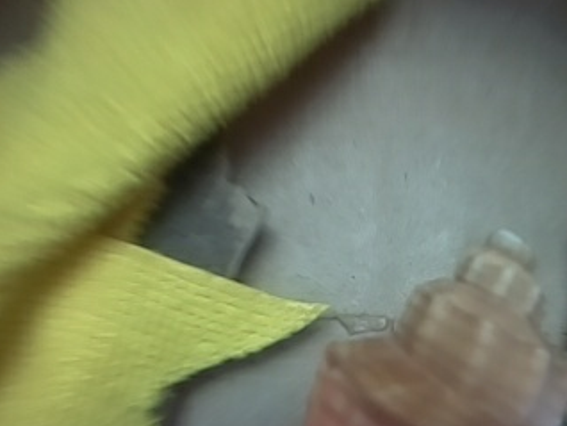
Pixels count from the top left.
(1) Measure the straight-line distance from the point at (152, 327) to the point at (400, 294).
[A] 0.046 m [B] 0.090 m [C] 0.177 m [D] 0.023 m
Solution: A
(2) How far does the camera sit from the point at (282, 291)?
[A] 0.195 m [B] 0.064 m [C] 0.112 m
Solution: C
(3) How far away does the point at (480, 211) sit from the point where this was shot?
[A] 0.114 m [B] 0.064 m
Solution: A
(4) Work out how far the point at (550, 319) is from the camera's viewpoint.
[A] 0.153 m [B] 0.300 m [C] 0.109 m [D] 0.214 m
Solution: C
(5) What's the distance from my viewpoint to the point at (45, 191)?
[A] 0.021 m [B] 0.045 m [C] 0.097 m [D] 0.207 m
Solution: C
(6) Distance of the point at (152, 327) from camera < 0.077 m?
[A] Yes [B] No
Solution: B
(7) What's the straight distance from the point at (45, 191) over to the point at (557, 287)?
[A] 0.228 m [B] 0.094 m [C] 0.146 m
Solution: B
